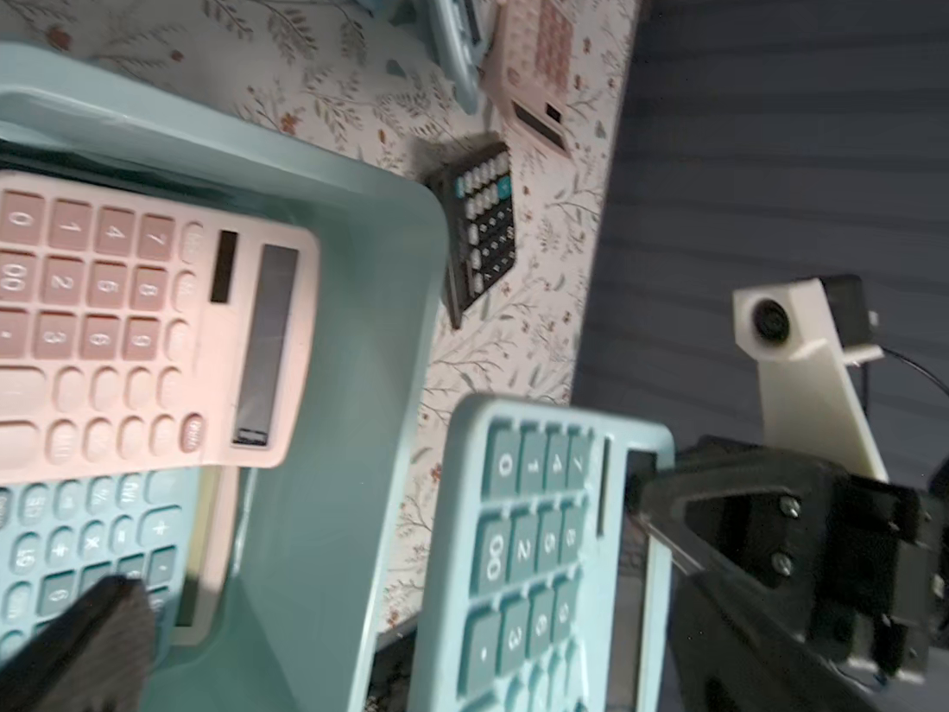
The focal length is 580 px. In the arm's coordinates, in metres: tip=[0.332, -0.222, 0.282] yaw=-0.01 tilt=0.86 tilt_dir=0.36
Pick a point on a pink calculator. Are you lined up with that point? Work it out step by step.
Pink calculator: pixel (136, 308)
Where the gripper would land if it went straight down: (24, 342)
Gap right in the picture ≈ 0.041 m
Gap up in the picture ≈ 0.007 m
Picture right, in the arm's axes = (cos(yaw), sin(yaw)) = (cos(-0.01), sin(-0.01)) = (1.000, -0.010)
Picture up, in the arm's axes = (-sin(yaw), cos(yaw)) = (0.010, 1.000)
Move = gap right · picture right + gap up · picture up = 0.041 · (1.000, -0.010) + 0.007 · (0.010, 1.000) = (0.041, 0.007) m
Target = tip + move = (0.332, -0.222) + (0.041, 0.007) = (0.373, -0.215) m
Length of the move = √(0.041² + 0.007²) = 0.042 m
Lined up (within 0.02 m)? 0.042 ≥ 0.02, so no
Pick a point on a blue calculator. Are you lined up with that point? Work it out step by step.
Blue calculator: pixel (452, 2)
Where the gripper would land if it went straight down: (24, 342)
Gap right in the picture ≈ 0.239 m
Gap up in the picture ≈ 0.153 m
Picture right, in the arm's axes = (cos(yaw), sin(yaw)) = (cos(-0.01), sin(-0.01)) = (1.000, -0.010)
Picture up, in the arm's axes = (-sin(yaw), cos(yaw)) = (0.010, 1.000)
Move = gap right · picture right + gap up · picture up = 0.239 · (1.000, -0.010) + 0.153 · (0.010, 1.000) = (0.241, 0.151) m
Target = tip + move = (0.332, -0.222) + (0.241, 0.151) = (0.573, -0.071) m
Length of the move = √(0.241² + 0.151²) = 0.284 m
Lined up (within 0.02 m)? 0.284 ≥ 0.02, so no
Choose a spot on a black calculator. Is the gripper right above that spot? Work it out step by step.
Black calculator: pixel (475, 185)
Where the gripper would land if it went straight down: (24, 342)
Gap right in the picture ≈ 0.348 m
Gap up in the picture ≈ 0.043 m
Picture right, in the arm's axes = (cos(yaw), sin(yaw)) = (cos(-0.01), sin(-0.01)) = (1.000, -0.010)
Picture up, in the arm's axes = (-sin(yaw), cos(yaw)) = (0.010, 1.000)
Move = gap right · picture right + gap up · picture up = 0.348 · (1.000, -0.010) + 0.043 · (0.010, 1.000) = (0.348, 0.040) m
Target = tip + move = (0.332, -0.222) + (0.348, 0.040) = (0.680, -0.182) m
Length of the move = √(0.348² + 0.040²) = 0.350 m
Lined up (within 0.02 m)? 0.350 ≥ 0.02, so no
